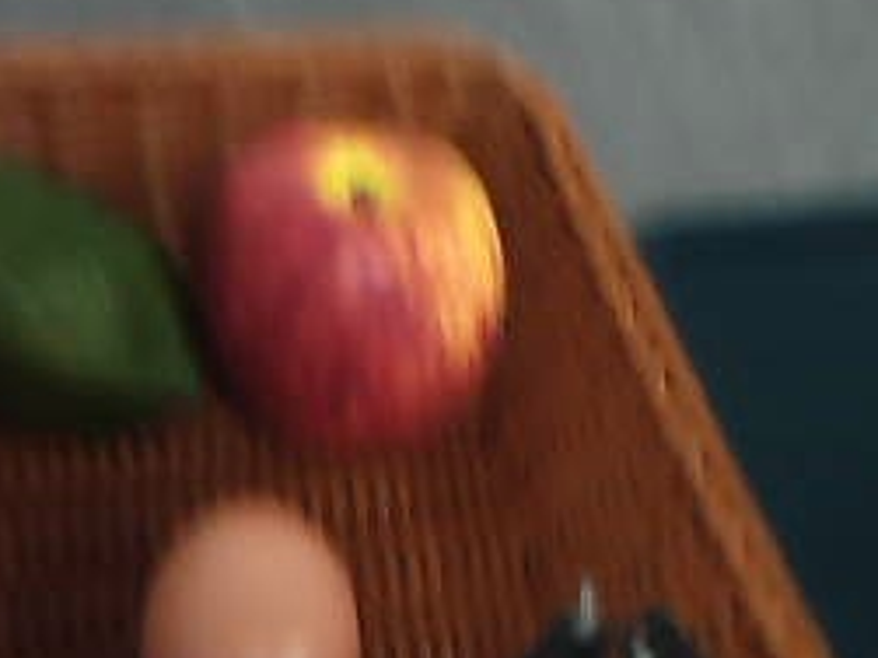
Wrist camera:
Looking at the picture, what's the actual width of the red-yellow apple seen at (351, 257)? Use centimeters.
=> 6.8cm
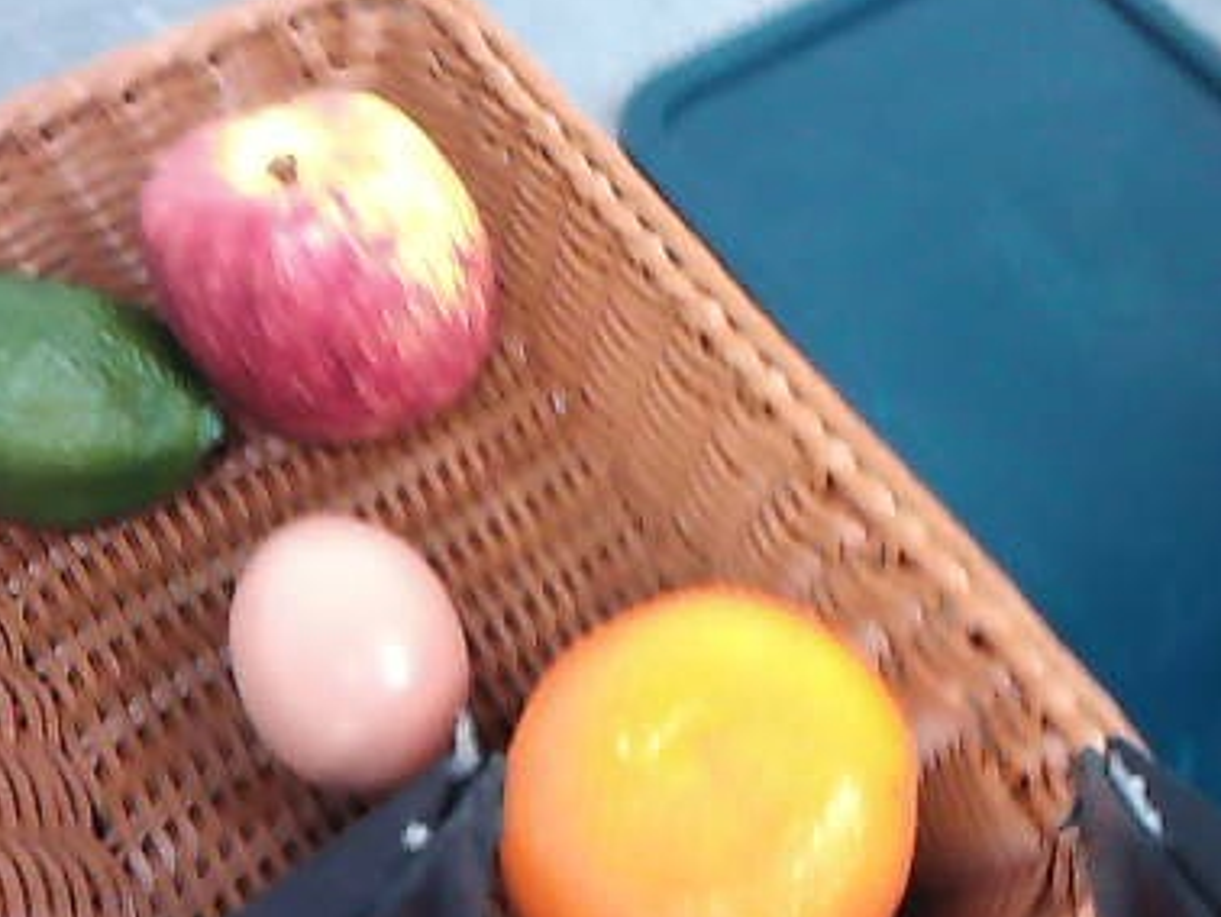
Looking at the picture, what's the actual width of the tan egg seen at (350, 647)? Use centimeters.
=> 4.5cm
